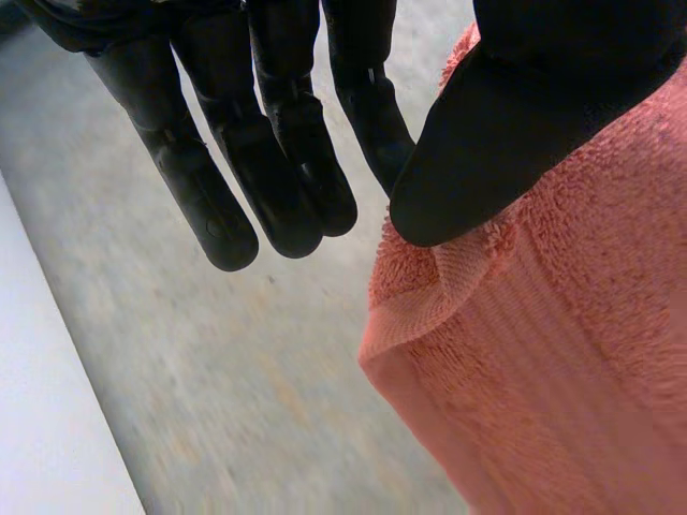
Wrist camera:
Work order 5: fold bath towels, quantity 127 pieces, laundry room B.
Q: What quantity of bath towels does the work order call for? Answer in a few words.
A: 127 pieces
Q: Now find how far the grey floor near [237, 387] is from pixel [131, 300]. (in centimeters) No need to be exact.
A: ~23 cm
Q: For this image, is the camera closer to the grey floor near [237, 387] or not, when compared with pixel [434, 470]?
A: no
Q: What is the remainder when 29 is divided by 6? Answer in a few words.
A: The remainder is 5
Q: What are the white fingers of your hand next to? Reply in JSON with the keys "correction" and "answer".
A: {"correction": "The fingers are black, not white.", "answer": "a terry-cloth towel"}
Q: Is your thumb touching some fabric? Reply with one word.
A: Yes
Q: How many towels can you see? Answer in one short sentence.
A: I can see one towel.
